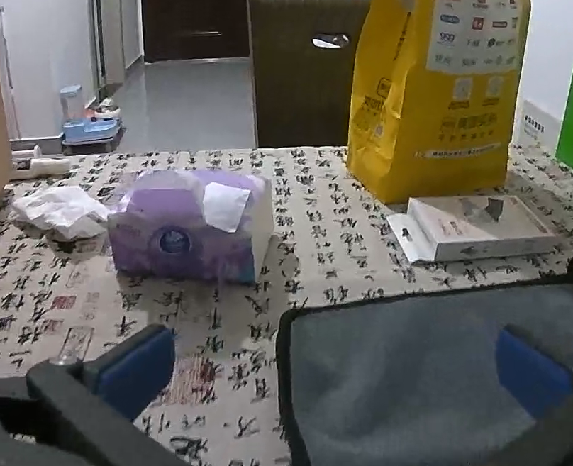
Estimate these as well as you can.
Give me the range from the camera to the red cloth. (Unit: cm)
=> This image doesn't seem to have a red cloth in it.
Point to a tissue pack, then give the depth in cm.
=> column 192, row 225, 43.6 cm
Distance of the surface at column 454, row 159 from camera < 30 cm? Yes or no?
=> no
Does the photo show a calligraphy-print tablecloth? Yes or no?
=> yes
